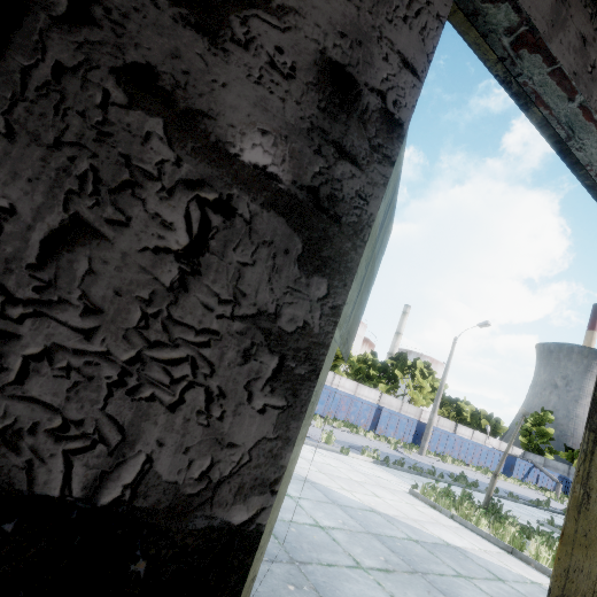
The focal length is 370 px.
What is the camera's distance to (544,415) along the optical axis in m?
48.6

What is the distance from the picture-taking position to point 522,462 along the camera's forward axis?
34.9m

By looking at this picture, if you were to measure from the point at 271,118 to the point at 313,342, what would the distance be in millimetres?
775

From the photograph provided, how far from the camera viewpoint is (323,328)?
1346mm

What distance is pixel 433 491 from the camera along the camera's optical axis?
945cm

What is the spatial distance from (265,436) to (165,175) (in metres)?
0.88

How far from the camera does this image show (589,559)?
9.17 ft

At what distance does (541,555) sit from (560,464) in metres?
47.6

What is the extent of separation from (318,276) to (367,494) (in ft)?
26.8

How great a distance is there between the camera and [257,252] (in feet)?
4.06

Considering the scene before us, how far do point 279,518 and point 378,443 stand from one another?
18.8 meters

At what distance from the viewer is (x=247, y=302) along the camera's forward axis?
122 cm

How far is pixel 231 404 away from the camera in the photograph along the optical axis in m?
1.18

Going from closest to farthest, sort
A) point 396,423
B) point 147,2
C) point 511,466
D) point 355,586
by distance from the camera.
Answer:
point 147,2 < point 355,586 < point 396,423 < point 511,466

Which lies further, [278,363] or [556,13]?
[556,13]

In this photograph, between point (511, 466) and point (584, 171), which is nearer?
point (584, 171)

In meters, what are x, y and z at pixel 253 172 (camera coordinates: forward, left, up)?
(1.24, 0.15, 0.41)

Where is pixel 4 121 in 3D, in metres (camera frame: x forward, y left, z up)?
(0.95, 0.71, 0.42)

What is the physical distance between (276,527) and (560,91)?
5.11m

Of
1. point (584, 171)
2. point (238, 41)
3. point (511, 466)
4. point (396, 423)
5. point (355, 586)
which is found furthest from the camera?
point (511, 466)

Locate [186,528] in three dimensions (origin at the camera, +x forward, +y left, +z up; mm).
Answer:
(1099, 343, -710)

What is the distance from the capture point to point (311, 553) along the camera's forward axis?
162 inches

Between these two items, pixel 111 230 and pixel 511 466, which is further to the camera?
pixel 511 466
